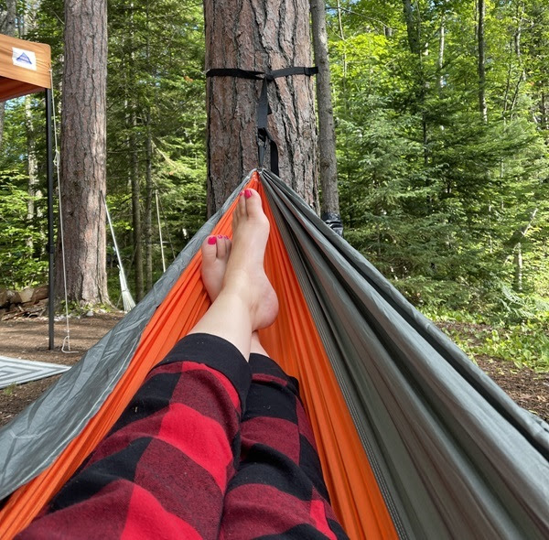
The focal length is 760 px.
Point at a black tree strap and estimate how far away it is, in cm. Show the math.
Position in the image: (263, 103)
Opposite edges: (259, 71), (276, 175)
Size in pixels = sqrt((276 - 259)**2 + (175 - 71)**2) = 105 px
Real size ~ 44.4 cm
Distance from the camera = focal length * real size / size in pixels = 760 * 44.4 / 105 = 321.4 cm
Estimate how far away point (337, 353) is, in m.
2.902
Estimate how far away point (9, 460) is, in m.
2.581
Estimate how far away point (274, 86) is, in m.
3.292
